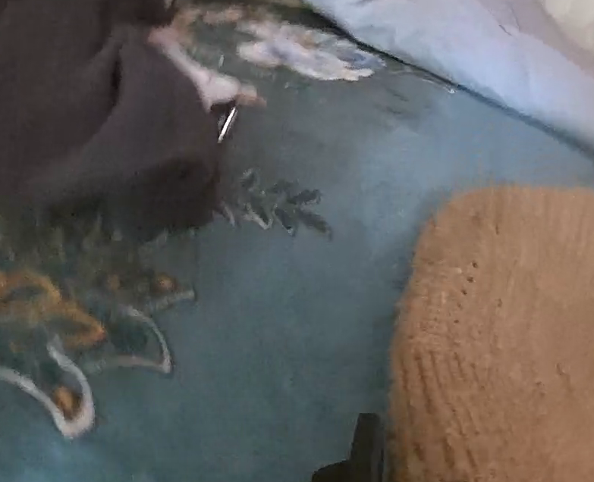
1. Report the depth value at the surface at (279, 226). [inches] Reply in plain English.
The camera is 10.3 inches from the surface at (279, 226).
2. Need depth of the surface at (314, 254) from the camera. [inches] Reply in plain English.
9.8 inches, roughly.
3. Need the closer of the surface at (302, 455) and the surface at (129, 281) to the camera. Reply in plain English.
Going with the surface at (302, 455).
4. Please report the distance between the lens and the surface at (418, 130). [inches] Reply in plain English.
Approximately 16.8 inches.
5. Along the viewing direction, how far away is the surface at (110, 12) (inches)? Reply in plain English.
11.4 inches.
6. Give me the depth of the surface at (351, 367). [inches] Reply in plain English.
Its depth is about 7.6 inches.
